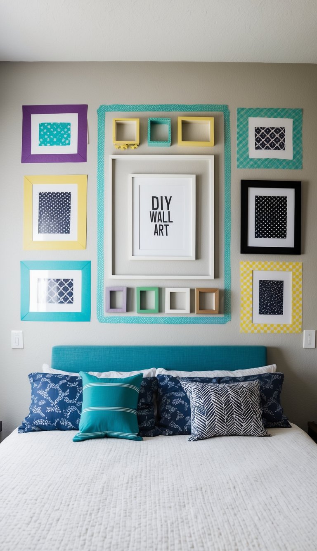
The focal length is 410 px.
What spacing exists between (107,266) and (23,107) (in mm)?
1169

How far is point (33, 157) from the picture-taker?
2641mm

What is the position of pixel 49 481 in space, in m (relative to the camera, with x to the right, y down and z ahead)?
(-0.43, 0.82, 1.62)

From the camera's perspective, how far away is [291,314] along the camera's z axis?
2656mm

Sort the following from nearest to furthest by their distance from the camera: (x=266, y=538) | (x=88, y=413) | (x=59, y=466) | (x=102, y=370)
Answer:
(x=266, y=538), (x=59, y=466), (x=88, y=413), (x=102, y=370)

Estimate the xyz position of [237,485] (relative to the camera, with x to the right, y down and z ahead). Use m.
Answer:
(0.31, 0.82, 1.59)

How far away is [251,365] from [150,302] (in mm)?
755

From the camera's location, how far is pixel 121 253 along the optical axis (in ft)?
8.69

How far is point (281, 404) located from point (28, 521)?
5.90 feet

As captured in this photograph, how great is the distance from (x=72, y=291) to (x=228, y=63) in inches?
70.5

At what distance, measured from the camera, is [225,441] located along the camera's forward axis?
204 centimetres

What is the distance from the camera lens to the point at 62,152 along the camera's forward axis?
2643mm

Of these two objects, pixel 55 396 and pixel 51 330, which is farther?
pixel 51 330

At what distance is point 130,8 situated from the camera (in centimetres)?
209

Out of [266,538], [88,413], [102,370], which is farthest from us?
[102,370]

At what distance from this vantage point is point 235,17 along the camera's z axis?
2168mm

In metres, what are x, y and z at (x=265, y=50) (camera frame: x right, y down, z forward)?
(0.65, -1.37, 2.48)

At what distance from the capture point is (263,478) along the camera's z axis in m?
1.64

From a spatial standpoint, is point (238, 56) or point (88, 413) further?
point (238, 56)

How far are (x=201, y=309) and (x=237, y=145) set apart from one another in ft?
3.58

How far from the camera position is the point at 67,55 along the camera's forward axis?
101 inches

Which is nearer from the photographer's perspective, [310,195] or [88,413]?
[88,413]

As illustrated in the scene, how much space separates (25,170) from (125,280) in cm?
96
